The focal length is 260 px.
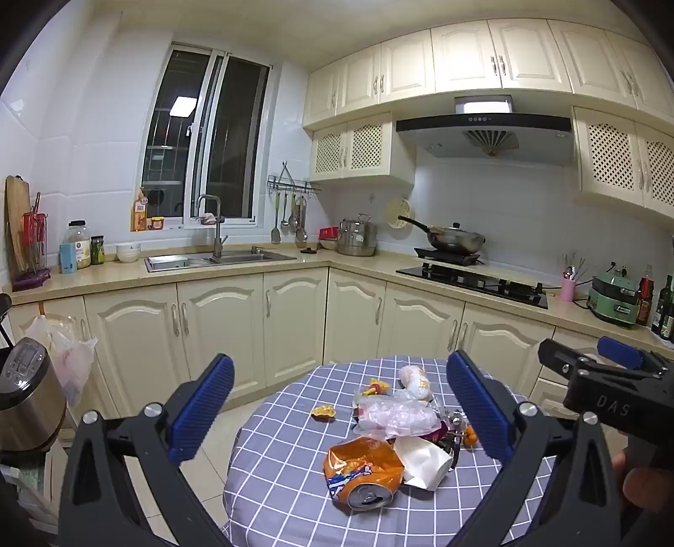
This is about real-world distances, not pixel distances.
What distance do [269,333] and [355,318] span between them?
464 mm

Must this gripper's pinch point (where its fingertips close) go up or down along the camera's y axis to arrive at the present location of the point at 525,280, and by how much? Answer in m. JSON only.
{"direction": "up", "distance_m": 0.046}

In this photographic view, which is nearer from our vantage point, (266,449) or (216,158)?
(266,449)

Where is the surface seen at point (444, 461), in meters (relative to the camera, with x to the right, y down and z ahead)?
(0.129, 0.219, 0.242)

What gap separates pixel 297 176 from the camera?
1.865m

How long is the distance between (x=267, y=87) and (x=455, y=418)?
2175 millimetres

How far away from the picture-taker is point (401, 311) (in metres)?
1.196

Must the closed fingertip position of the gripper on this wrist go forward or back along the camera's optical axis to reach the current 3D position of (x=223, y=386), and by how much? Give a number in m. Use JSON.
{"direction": "back", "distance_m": 0.033}

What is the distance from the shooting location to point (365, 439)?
0.930ft

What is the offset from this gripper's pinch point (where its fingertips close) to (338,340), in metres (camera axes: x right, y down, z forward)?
(0.001, 0.305, 1.375)

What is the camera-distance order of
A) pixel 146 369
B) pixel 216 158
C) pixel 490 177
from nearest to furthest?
1. pixel 146 369
2. pixel 490 177
3. pixel 216 158

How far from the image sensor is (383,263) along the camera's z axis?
4.982 feet

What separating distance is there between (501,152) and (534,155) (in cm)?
20.3

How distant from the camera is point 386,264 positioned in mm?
1483

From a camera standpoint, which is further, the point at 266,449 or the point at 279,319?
the point at 279,319

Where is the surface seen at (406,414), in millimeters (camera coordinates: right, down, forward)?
(89, 173, 301)

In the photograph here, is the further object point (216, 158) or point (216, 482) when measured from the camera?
point (216, 158)

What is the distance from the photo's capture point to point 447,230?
3.908 ft

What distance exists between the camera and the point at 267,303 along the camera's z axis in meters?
1.254

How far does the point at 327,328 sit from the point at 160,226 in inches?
48.08

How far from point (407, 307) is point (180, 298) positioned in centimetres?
100.5

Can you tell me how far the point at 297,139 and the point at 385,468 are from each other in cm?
206.7

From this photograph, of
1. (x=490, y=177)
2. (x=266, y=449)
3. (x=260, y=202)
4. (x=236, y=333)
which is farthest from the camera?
(x=260, y=202)

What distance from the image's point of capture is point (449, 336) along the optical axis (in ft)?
3.381

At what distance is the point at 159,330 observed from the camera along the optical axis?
2.877ft

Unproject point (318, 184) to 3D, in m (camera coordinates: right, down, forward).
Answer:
(-0.163, -0.791, 1.997)

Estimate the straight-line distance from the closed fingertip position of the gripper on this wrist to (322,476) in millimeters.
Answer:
256
